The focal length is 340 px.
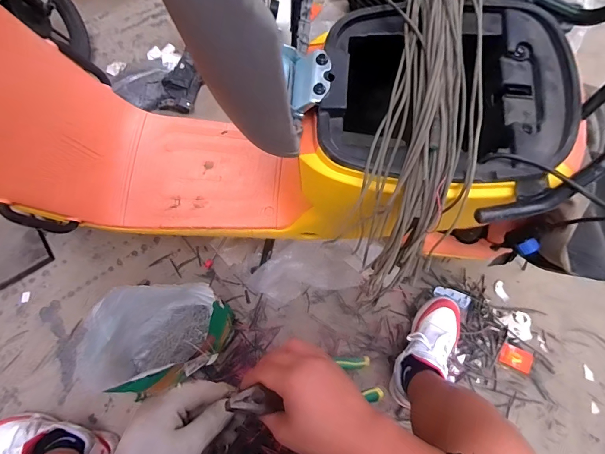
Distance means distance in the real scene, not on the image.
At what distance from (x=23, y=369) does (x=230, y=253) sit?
0.569m

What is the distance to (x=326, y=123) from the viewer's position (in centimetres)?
43.3

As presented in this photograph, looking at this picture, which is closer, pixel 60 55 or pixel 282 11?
pixel 282 11

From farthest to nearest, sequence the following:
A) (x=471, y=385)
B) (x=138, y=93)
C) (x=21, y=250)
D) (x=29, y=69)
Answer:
(x=138, y=93) → (x=21, y=250) → (x=471, y=385) → (x=29, y=69)

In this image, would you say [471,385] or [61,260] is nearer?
[471,385]

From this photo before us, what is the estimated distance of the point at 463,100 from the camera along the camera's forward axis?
1.298 ft

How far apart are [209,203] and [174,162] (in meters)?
0.128

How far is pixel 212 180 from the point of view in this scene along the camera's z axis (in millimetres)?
753

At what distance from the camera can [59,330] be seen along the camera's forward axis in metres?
0.879

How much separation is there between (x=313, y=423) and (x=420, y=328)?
561 millimetres

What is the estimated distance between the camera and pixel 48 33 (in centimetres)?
106.5

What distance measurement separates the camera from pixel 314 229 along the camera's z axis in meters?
0.727

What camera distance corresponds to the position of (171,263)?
0.950 metres

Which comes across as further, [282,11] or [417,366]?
[417,366]

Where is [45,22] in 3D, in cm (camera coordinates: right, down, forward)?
(-78.5, -62.5, 105.1)

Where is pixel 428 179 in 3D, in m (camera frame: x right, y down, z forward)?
(0.142, -0.054, 0.388)

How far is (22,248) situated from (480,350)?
1.239 m

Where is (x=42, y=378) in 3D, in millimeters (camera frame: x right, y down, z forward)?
(-634, 370, 840)

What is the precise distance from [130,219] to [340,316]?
1.844 ft

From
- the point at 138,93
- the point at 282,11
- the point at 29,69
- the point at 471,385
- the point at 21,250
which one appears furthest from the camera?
the point at 138,93

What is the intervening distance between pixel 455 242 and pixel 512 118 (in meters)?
0.401

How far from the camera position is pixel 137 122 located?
77.9cm

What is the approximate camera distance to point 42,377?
0.840 m
